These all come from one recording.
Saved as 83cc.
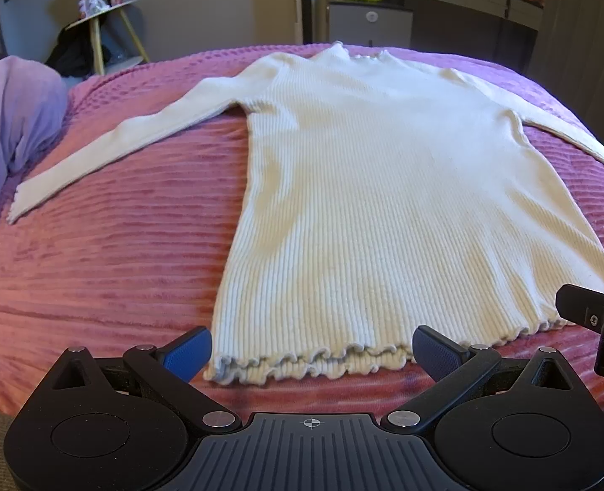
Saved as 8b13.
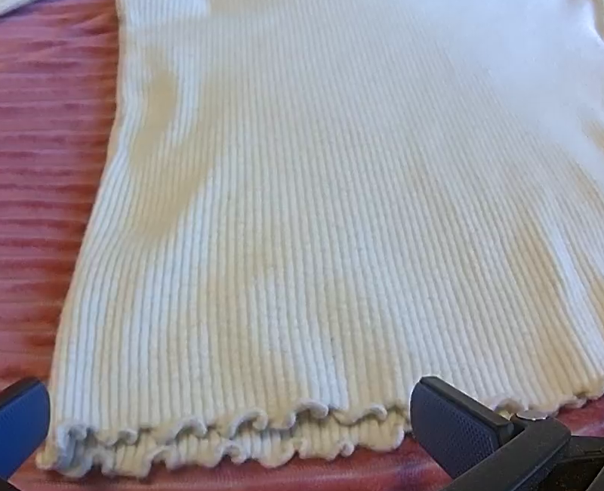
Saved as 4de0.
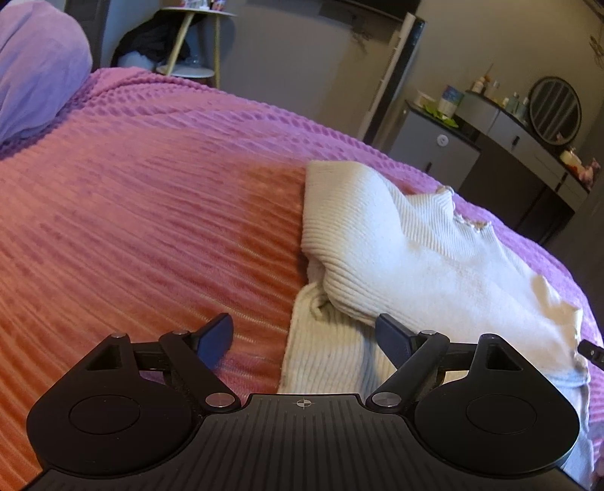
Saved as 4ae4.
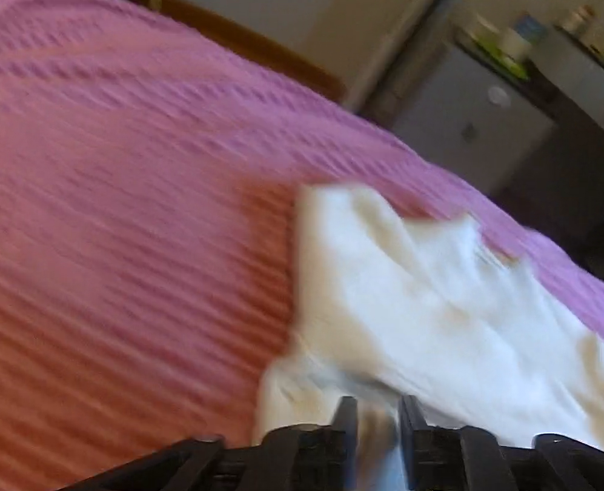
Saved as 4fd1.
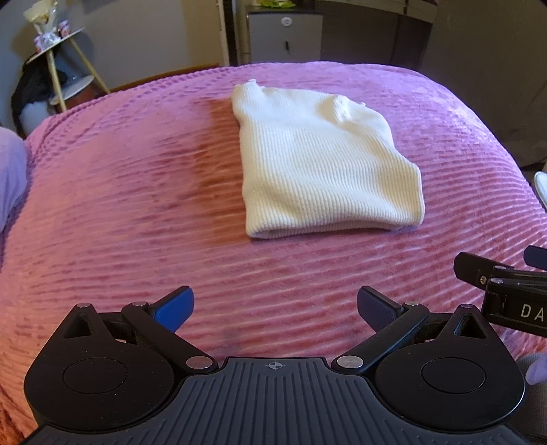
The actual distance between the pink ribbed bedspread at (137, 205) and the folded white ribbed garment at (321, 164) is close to 22.3 cm.
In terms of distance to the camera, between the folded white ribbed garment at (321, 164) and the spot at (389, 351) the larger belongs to the folded white ribbed garment at (321, 164).
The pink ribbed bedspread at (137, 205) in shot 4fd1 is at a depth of 28.2 cm.
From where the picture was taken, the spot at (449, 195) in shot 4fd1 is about 28.9 cm away.
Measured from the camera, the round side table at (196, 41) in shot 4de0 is 136.0 cm away.
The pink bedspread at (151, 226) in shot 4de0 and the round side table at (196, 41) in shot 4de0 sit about 188.3 cm from each other.
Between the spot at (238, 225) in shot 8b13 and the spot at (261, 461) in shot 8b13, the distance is 10.4 cm.
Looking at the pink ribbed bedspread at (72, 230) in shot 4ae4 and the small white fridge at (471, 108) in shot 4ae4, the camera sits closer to the pink ribbed bedspread.
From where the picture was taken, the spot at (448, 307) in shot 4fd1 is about 21.0 cm away.
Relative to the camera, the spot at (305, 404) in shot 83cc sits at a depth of 17.8 cm.
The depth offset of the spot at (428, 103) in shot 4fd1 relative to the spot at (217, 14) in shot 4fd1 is -77.5 cm.
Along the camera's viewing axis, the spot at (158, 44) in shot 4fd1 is 128.5 cm out.
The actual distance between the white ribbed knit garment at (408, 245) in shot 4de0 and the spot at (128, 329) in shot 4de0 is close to 20.8 cm.
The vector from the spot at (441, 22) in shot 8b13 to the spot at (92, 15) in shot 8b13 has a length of 24.1 cm.
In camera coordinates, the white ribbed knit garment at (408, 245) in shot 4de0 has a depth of 22.2 cm.
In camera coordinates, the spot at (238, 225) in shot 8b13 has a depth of 24.7 cm.
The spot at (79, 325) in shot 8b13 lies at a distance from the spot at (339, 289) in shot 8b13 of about 10.6 cm.
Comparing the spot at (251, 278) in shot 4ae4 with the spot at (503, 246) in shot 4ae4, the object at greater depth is the spot at (503, 246) in shot 4ae4.
